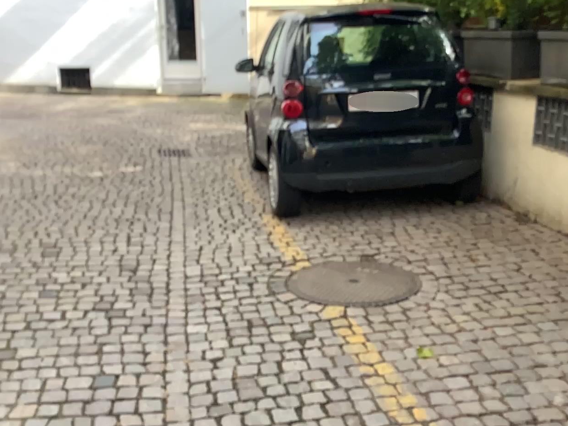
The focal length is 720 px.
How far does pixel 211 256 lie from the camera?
4.39m

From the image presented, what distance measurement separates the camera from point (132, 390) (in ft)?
9.19

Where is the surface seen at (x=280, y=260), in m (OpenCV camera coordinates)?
(-0.02, 0.28, 4.32)

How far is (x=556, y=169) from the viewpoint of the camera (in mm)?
4771

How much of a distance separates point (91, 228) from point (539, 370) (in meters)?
3.11

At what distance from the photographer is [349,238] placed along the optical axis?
15.3 feet

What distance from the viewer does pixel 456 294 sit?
147 inches

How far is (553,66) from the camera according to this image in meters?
4.82

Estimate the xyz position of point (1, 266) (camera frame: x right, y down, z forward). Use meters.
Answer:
(-1.63, 0.31, 4.10)

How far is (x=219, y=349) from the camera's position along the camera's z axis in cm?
317

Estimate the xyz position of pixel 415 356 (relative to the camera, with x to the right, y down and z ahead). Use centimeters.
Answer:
(55, 60, 307)

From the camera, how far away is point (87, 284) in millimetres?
3898

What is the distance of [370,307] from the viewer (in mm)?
3579
